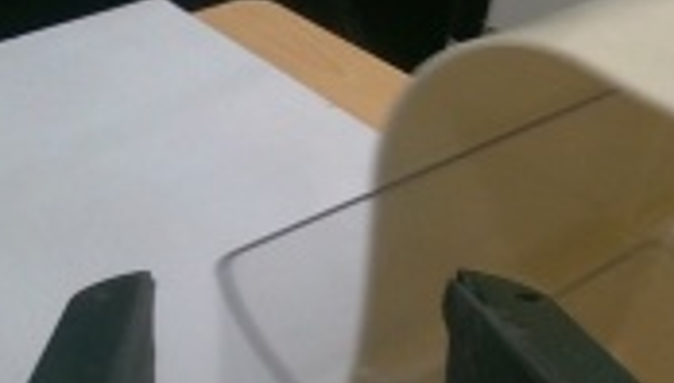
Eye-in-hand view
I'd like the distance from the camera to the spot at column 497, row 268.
0.248 m
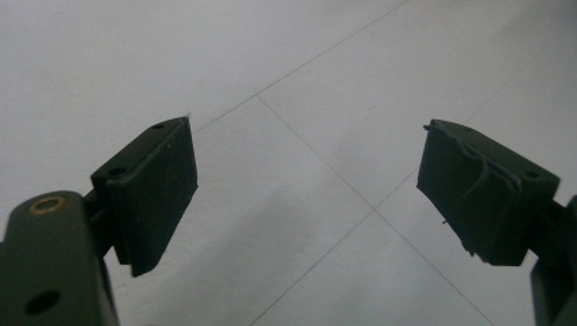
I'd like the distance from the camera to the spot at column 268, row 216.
0.138 m
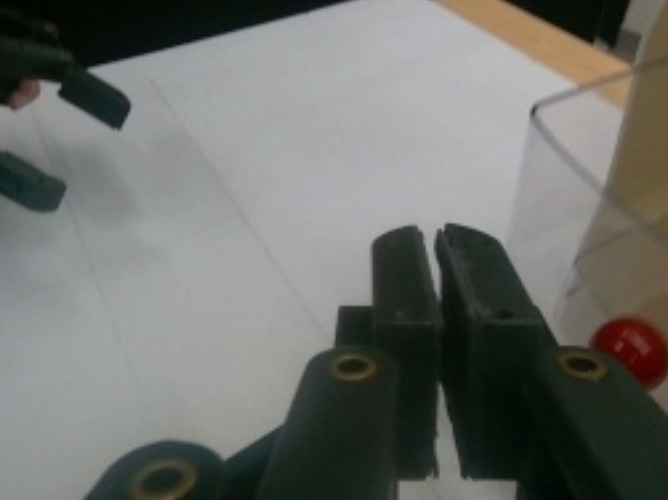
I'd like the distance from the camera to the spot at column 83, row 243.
0.360 m
